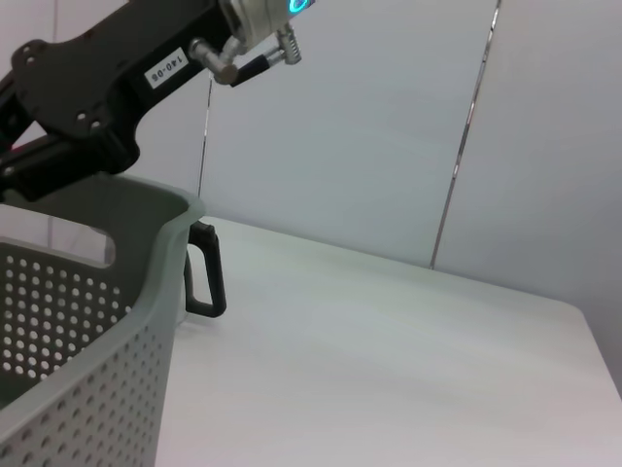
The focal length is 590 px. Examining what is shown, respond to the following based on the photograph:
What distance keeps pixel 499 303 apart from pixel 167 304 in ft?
1.99

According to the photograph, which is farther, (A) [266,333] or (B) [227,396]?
(A) [266,333]

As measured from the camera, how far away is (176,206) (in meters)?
0.35

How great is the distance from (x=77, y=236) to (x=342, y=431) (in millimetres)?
334

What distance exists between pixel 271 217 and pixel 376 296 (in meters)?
0.25

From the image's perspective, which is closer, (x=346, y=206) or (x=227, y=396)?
(x=227, y=396)

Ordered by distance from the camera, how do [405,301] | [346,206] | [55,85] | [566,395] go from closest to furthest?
1. [55,85]
2. [566,395]
3. [405,301]
4. [346,206]

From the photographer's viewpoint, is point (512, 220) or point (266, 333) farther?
point (512, 220)

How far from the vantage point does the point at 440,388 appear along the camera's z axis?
570 millimetres

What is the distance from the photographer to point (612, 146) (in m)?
0.81

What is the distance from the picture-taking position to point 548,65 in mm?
798

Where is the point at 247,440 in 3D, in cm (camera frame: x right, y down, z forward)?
(-4.3, 15.3, 44.8)

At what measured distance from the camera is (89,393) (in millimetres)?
250

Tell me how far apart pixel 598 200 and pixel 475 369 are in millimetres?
365

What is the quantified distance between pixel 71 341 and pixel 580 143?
2.311ft

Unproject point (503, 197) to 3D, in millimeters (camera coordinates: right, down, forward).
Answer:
(286, -58, 856)

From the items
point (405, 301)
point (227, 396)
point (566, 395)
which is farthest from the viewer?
point (405, 301)

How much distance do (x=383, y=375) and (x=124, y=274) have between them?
0.964ft

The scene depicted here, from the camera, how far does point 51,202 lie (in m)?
0.38

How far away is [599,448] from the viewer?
529 millimetres

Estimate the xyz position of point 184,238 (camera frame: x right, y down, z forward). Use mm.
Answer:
(-63, 1, 309)

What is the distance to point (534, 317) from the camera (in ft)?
2.58

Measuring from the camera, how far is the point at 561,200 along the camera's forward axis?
0.84 metres
